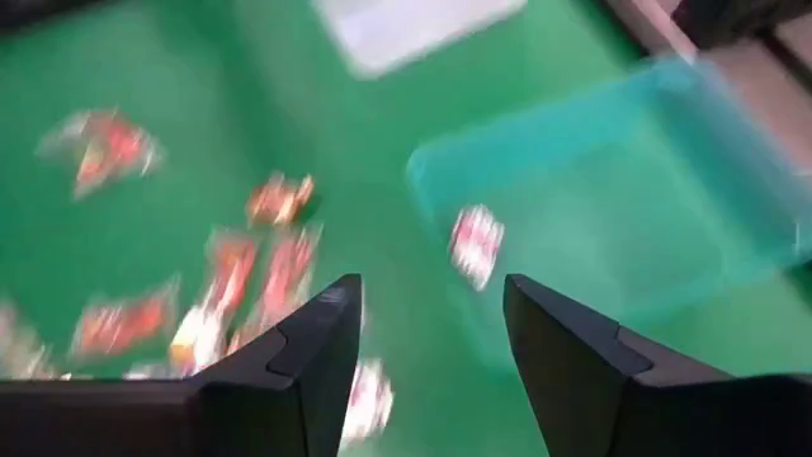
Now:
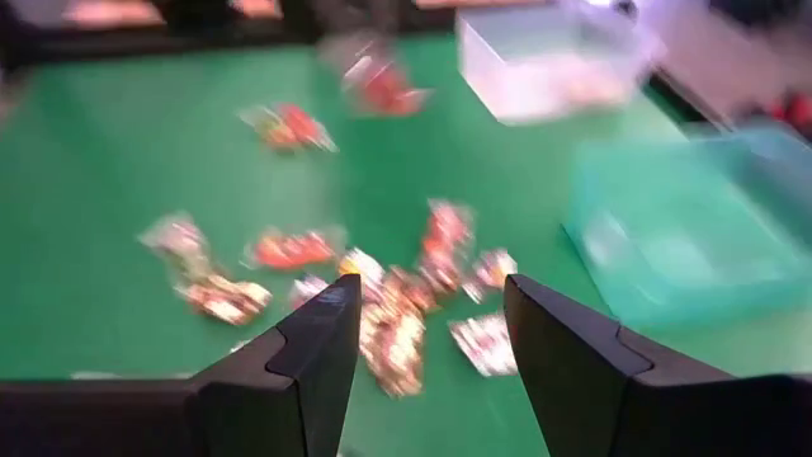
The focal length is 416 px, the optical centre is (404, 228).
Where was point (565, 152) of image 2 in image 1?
[444, 108]
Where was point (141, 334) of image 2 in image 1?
out of view
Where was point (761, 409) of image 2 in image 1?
on the gripper
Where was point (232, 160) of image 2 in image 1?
[47, 206]
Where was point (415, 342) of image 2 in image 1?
hidden
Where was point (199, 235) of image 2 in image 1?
[19, 324]
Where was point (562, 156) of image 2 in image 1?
[440, 115]
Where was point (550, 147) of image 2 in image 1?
[425, 104]
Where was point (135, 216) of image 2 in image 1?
out of view
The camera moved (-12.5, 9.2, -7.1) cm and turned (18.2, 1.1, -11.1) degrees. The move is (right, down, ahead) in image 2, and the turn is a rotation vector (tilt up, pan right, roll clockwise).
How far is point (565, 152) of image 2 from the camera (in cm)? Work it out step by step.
Same point in image 1: (444, 108)
Lens distortion: small
Without the rotation = (444, 108) rotated by (-18.2, -1.1, 11.1) degrees = (444, 251)
Parallax in x = 444 - 565 = -121 px
Pixels from centre = 444 - 404 = 40 px
Depth = (focal length * move right - pixels from centre * move ahead) / parallax = (416 * (-12.5) - 40 * (-7.1)) / (-121) = (-5200 - (-284)) / (-121) = -4916 / (-121) = 40.6 cm
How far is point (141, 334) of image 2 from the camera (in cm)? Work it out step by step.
Same point in image 1: out of view, so can't triangulate
Estimated depth ≈ 26.7 cm
